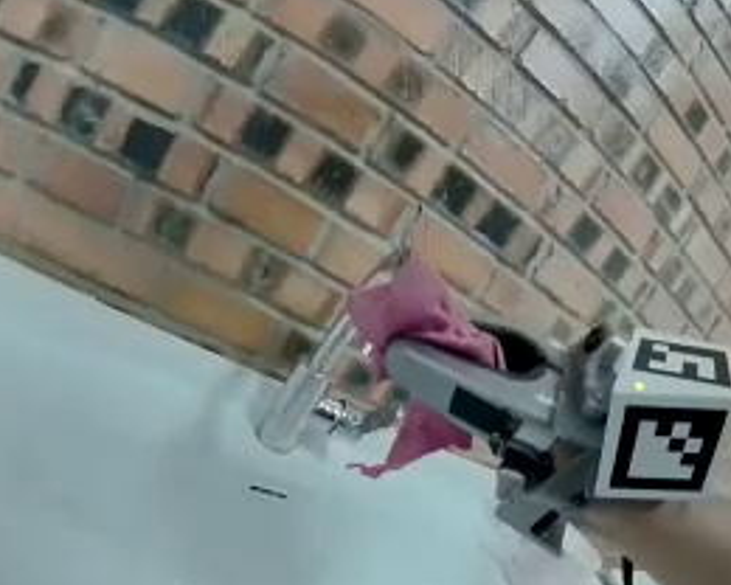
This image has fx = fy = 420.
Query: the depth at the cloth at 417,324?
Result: 24.1 cm
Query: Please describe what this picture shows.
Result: A grey gripper with black-and-white markers on a white cube holds a pink cloth near a clear, tube-like object on a pale surface, with a patterned brick wall behind.
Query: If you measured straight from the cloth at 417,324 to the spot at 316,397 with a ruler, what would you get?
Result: 22.6 cm
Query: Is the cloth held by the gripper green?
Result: No, the cloth is pink.
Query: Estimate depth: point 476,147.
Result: 45.8 cm
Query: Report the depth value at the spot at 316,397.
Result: 43.1 cm
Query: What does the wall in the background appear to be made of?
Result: Brick
